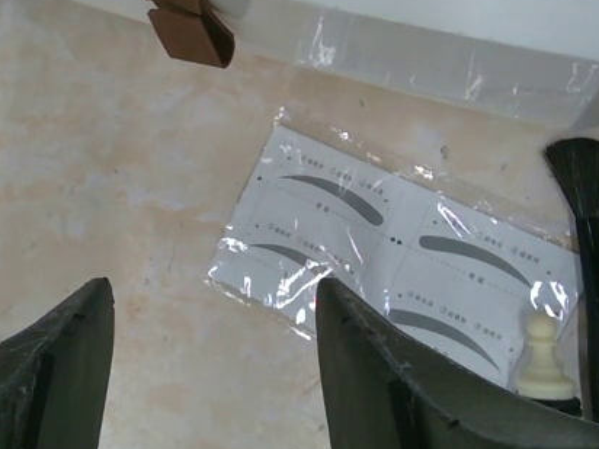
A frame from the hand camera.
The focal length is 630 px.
1. Estimate the true distance between the surface at <339, 231> and the surface at <364, 16>.
(A) 6 inches (B) 10 inches
(A)
2. Of the surface at <326, 51> and the surface at <122, 6>, is the latter farther from the camera?
(A) No (B) Yes
(B)
3. Checking: how far is the surface at <339, 231> from my camera right now?
(A) 12 inches (B) 32 inches (C) 7 inches (D) 19 inches
(A)
4. Determine the distance from the surface at <468, 169> to the surface at <326, 51>.
(A) 10 inches (B) 5 inches (C) 1 inch (D) 2 inches
(B)
